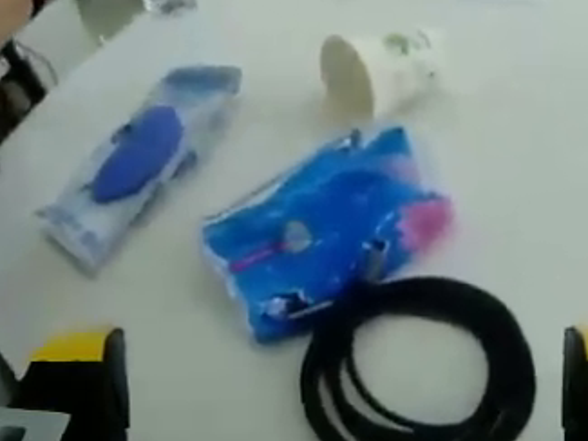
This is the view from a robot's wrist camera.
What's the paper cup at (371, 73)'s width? It's about 5.4 centimeters across.
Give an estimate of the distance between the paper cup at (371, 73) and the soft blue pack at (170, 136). The distance is about 18.1 centimeters.
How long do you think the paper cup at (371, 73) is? Maybe 8.5 centimeters.
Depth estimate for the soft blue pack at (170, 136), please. Close to 30.6 centimeters.
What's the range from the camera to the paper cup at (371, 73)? Approximately 23.9 centimeters.
